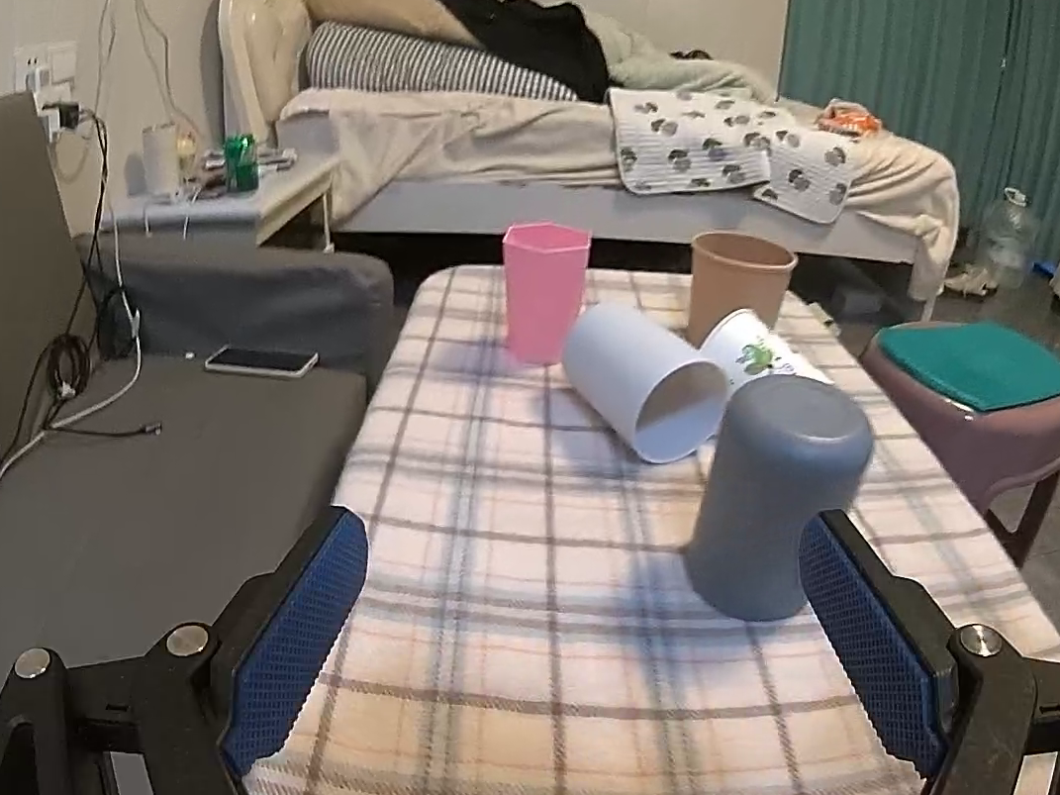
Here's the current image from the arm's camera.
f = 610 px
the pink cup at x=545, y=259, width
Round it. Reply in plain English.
About 6 centimetres across.
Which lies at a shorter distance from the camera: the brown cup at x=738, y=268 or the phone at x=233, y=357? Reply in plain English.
Going with the brown cup.
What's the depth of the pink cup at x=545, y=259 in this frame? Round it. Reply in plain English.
42 centimetres from the camera.
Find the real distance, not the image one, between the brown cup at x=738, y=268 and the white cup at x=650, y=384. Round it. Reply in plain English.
Approximately 16 centimetres.
